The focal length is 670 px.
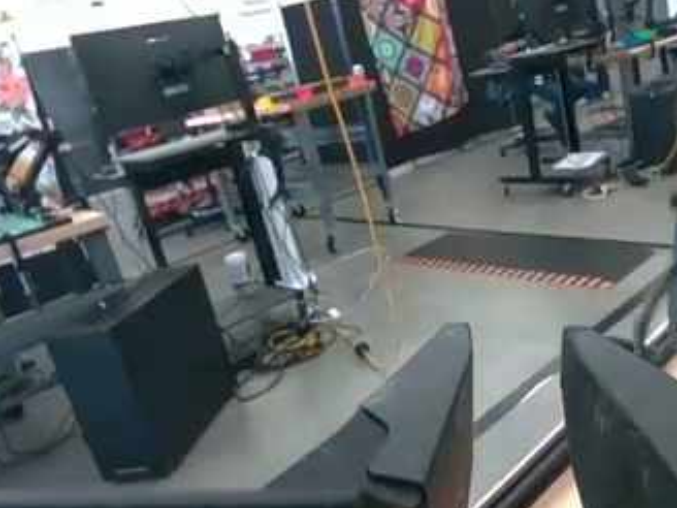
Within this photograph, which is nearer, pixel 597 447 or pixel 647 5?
pixel 597 447

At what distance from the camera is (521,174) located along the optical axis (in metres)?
4.865

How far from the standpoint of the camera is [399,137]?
5708mm

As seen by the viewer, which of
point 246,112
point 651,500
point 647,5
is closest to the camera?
point 651,500

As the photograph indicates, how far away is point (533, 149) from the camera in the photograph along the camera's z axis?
4447 millimetres

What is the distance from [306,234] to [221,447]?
2494 mm

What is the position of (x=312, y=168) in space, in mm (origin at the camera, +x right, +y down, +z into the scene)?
(-159, -597, 4743)

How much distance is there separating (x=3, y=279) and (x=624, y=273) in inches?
104.10

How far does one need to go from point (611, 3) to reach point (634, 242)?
8.977 ft

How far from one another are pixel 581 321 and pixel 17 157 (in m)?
2.554

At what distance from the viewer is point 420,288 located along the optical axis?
11.225ft

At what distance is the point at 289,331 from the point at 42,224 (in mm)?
1157

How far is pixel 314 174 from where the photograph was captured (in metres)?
4.731

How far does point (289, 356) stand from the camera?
3061mm

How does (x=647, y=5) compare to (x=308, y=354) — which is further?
(x=647, y=5)

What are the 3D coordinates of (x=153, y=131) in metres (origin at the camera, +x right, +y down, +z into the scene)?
(-0.839, -0.575, 3.296)

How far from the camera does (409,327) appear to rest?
9.839 ft

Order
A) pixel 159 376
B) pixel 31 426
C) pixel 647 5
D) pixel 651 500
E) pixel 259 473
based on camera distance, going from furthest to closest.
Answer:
1. pixel 647 5
2. pixel 31 426
3. pixel 159 376
4. pixel 259 473
5. pixel 651 500

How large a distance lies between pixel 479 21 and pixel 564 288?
3.347 meters

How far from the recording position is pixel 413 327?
2985mm

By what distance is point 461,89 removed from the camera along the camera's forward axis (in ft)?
18.709

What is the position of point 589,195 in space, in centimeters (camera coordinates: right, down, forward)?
(160.2, -37.6, 407.6)

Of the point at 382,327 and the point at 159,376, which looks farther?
the point at 382,327
